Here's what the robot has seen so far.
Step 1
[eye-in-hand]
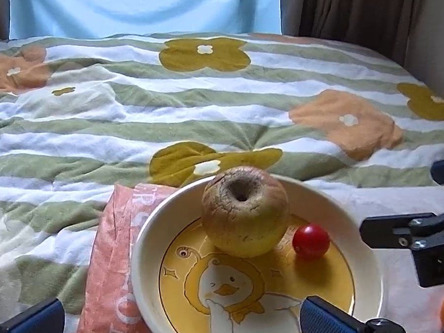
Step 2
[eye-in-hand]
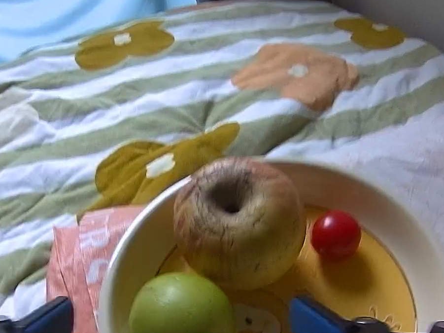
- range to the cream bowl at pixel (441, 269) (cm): 17.1
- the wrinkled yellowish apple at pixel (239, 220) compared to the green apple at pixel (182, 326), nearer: green apple
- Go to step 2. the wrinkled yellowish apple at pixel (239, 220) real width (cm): 7.0
